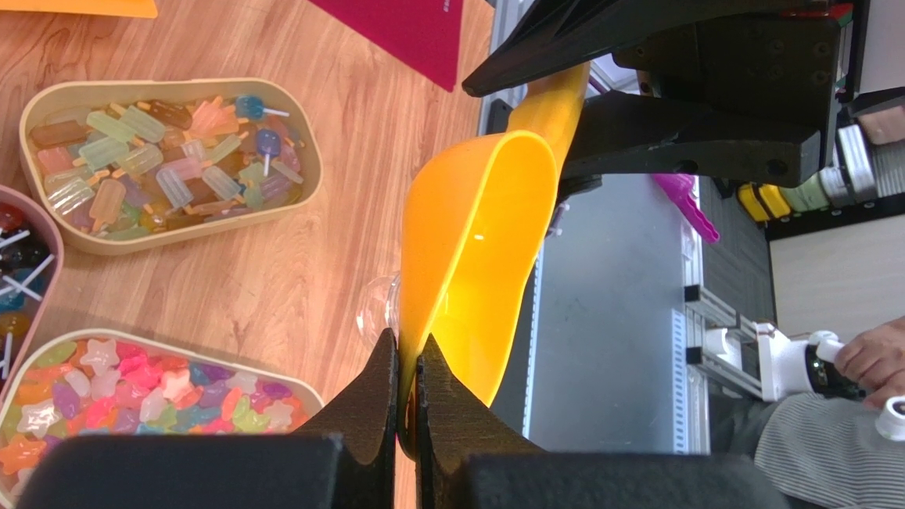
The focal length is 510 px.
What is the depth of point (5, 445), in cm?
27.1
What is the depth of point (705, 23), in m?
0.19
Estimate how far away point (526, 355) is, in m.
0.57
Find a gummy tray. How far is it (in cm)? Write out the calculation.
Position in the image: (72, 94)
Edge pixels: (23, 169), (320, 163)
Apparent size = √((320 − 23)² + (169 − 163)²) = 297 px
Actual size ≈ 19.2 cm
Distance from the camera = focal length × actual size ÷ apparent size = 510 × 19.2 ÷ 297 = 33.0 cm
